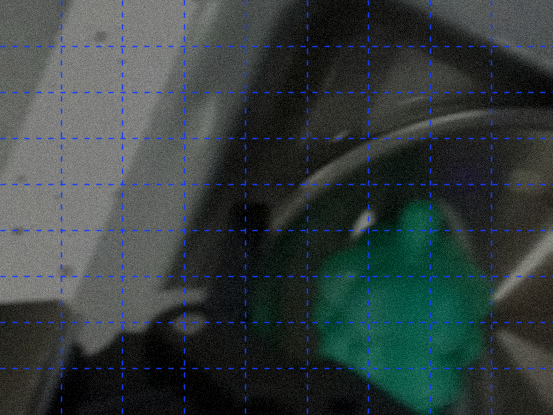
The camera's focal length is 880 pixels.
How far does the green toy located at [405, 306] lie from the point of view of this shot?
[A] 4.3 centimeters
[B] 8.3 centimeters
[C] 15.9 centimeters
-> [C] 15.9 centimeters
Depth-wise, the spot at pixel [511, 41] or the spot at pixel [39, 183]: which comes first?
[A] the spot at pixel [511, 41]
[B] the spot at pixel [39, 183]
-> [A] the spot at pixel [511, 41]
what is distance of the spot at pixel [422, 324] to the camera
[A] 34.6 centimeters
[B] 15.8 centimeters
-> [B] 15.8 centimeters
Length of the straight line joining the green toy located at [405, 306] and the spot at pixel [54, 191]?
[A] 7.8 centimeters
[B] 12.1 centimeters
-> [A] 7.8 centimeters
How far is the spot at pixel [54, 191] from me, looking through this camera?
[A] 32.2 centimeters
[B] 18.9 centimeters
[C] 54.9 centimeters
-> [B] 18.9 centimeters
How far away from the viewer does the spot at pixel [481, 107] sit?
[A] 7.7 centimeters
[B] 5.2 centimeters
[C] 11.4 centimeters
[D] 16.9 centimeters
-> [D] 16.9 centimeters
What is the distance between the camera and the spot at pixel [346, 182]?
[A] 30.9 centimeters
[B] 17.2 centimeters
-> [B] 17.2 centimeters
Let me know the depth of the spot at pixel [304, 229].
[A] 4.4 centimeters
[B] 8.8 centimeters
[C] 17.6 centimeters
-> [C] 17.6 centimeters
